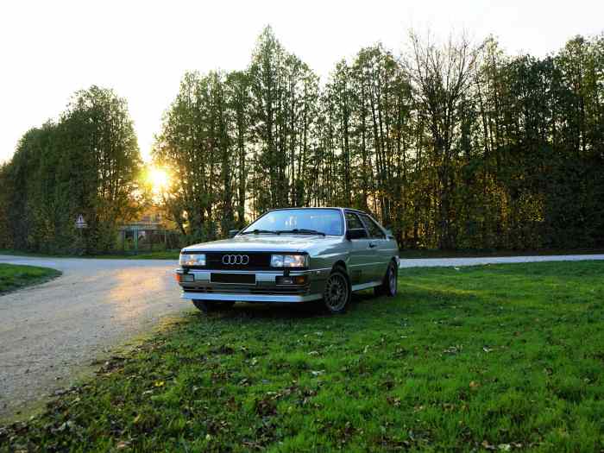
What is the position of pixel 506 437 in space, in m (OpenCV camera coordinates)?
(1.24, 1.27, 3.21)

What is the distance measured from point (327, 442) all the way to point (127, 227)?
4389 centimetres

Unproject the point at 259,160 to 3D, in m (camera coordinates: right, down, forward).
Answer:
(-2.41, -3.75, 29.98)

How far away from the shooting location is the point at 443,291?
35.6 ft

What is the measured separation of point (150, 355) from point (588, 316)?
5.69 m

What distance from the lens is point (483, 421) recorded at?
3441 millimetres

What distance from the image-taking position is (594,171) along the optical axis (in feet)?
84.5

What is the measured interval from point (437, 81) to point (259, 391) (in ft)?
86.4

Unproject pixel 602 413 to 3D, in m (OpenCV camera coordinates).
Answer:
(1.97, 1.23, 3.49)

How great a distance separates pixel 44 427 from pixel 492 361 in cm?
369

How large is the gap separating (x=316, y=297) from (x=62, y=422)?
4214 mm

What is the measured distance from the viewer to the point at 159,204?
3362 cm

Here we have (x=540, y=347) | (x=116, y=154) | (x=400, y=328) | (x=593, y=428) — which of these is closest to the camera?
(x=593, y=428)

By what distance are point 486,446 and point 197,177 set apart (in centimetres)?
3039

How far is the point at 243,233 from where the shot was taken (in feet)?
29.3

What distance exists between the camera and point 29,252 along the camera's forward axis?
43.1 metres

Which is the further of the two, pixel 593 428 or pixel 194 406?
pixel 194 406

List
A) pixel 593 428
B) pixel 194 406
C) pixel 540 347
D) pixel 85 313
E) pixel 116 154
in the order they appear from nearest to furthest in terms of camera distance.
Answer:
pixel 593 428
pixel 194 406
pixel 540 347
pixel 85 313
pixel 116 154

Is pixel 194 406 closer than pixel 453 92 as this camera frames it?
Yes

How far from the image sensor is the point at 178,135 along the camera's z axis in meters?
33.0

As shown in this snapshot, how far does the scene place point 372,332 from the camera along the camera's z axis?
251 inches

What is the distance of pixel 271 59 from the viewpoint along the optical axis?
1211 inches

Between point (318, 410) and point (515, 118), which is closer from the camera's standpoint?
point (318, 410)
